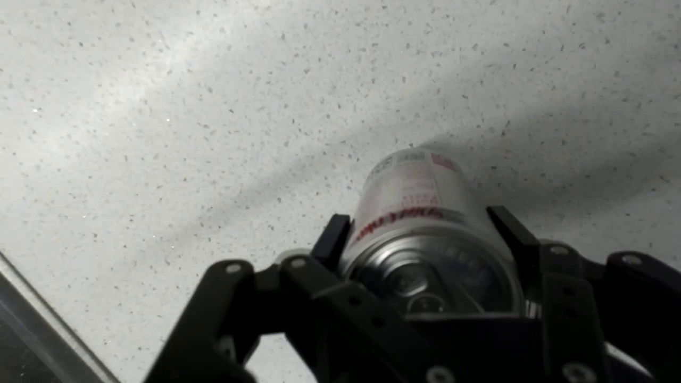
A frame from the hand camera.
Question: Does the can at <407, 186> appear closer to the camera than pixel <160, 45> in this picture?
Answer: yes

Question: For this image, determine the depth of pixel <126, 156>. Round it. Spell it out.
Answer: twenty-four centimetres

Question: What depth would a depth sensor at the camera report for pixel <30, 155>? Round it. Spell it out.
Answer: twenty-four centimetres

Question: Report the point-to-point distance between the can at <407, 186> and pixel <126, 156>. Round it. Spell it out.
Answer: eighteen centimetres

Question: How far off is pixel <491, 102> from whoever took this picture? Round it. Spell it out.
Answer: twenty-one centimetres

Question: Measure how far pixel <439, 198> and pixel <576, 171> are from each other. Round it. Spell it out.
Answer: thirteen centimetres

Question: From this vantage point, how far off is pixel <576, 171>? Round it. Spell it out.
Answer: twenty-one centimetres

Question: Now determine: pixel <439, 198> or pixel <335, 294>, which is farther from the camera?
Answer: pixel <439, 198>

